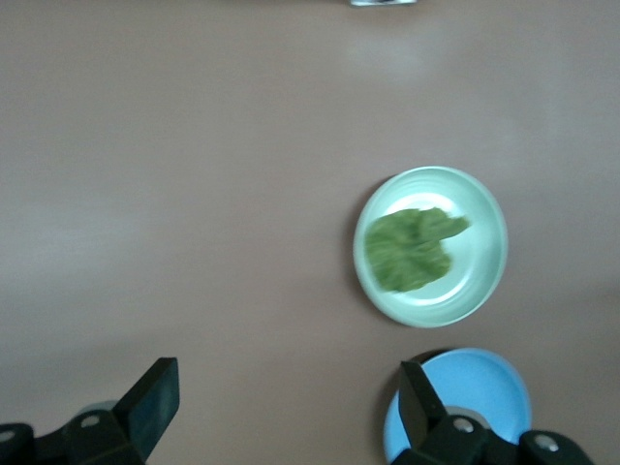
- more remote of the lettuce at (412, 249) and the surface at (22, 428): the lettuce at (412, 249)
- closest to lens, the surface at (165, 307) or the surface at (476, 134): the surface at (165, 307)
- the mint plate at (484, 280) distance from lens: 48.9 centimetres
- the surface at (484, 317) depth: 50.6 centimetres
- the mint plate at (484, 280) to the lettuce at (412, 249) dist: 11.0 centimetres
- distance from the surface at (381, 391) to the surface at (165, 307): 28.4 centimetres
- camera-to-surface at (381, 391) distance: 47.4 centimetres
